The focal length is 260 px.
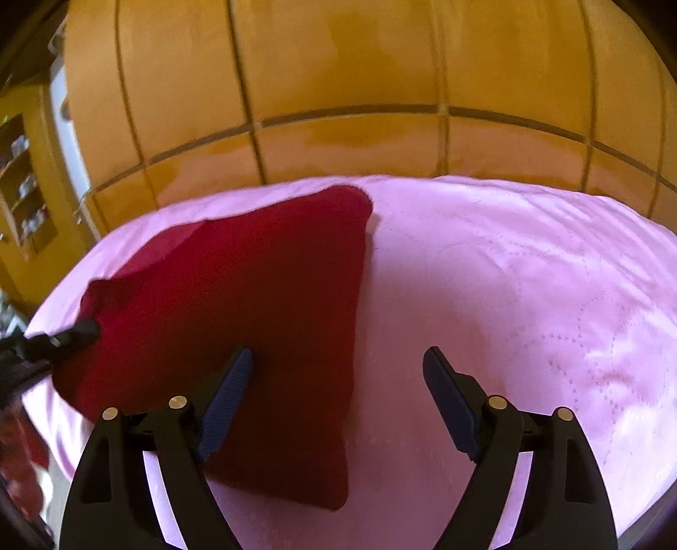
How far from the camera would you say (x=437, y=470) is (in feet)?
0.362

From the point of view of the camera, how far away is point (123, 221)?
2.196 ft

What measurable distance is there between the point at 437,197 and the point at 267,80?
383 millimetres

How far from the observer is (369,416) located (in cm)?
14.4

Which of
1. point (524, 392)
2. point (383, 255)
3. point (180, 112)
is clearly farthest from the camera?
point (180, 112)

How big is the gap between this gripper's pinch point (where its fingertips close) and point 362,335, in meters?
0.066

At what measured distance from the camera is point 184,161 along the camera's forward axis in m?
0.512

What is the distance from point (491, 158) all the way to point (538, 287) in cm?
33.6

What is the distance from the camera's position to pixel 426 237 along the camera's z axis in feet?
0.900

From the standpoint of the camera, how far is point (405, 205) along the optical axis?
335 mm

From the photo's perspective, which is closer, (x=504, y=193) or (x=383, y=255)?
(x=383, y=255)

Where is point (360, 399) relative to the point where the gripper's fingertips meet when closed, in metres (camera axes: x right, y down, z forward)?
(0.014, 0.039, 0.024)

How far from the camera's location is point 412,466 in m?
0.115

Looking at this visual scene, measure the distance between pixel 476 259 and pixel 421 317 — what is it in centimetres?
10.0

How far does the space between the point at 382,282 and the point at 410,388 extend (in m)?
0.103

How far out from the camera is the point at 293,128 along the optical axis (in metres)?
0.443

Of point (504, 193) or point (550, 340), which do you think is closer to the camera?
point (550, 340)

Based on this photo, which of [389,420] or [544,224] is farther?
[544,224]

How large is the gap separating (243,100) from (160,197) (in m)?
0.384

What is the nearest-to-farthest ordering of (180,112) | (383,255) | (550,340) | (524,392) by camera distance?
(524,392) < (550,340) < (383,255) < (180,112)

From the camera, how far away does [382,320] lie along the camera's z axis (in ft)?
0.656

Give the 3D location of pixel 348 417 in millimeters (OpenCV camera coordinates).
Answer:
(7, 84, 146)

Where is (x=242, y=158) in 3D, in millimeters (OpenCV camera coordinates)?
(-203, -266, 497)

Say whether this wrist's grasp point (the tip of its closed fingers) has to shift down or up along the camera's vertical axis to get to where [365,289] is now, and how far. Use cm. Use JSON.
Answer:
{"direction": "up", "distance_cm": 2.9}

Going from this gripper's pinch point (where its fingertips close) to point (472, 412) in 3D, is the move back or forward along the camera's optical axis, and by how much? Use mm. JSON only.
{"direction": "back", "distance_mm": 56}

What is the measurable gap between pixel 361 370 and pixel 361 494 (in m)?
0.084

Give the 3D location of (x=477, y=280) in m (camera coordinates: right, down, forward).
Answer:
(0.130, -0.001, 0.217)
